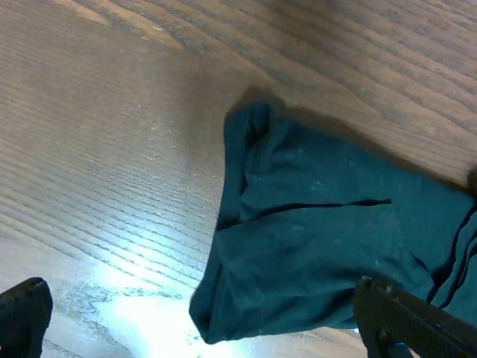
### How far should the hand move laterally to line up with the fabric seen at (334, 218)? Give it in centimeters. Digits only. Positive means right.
+10.0

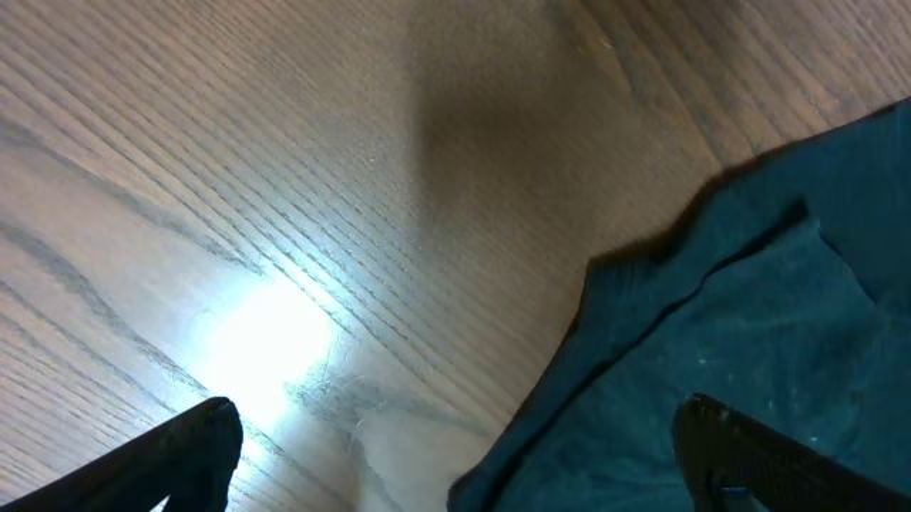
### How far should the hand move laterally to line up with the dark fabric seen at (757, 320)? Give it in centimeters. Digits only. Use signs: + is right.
+16.6

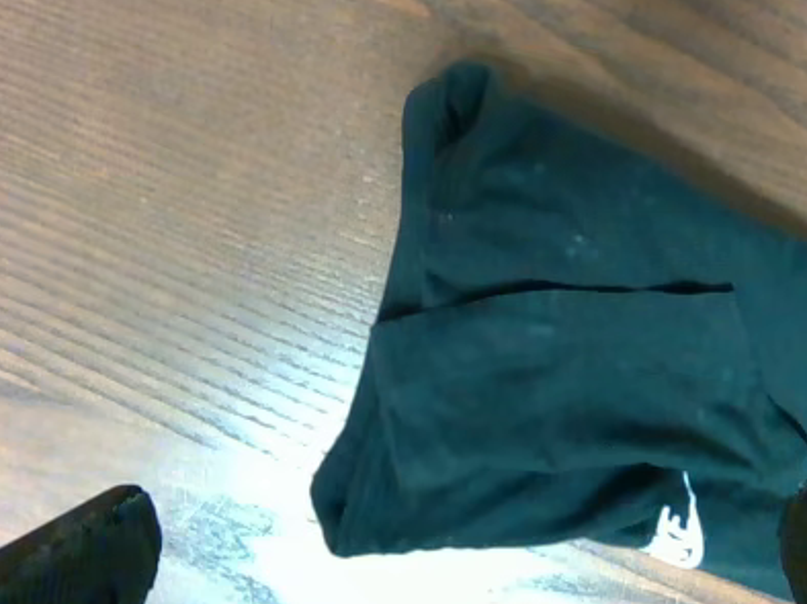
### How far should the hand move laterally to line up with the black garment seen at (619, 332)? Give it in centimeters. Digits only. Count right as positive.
+5.5

